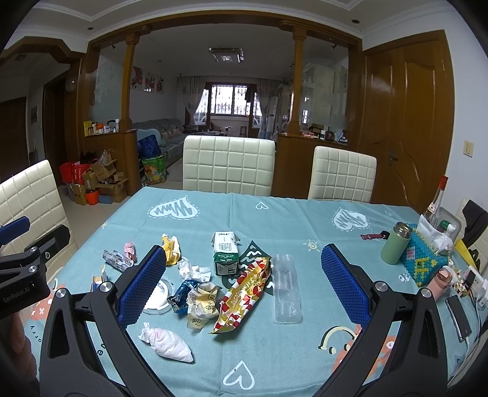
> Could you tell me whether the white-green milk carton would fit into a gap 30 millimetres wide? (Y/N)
N.
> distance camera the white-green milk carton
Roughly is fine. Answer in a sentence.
From the viewpoint of this photo, the white-green milk carton is 354 millimetres away.
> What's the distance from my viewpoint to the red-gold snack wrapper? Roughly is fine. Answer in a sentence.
The distance between the lens and the red-gold snack wrapper is 303 millimetres.
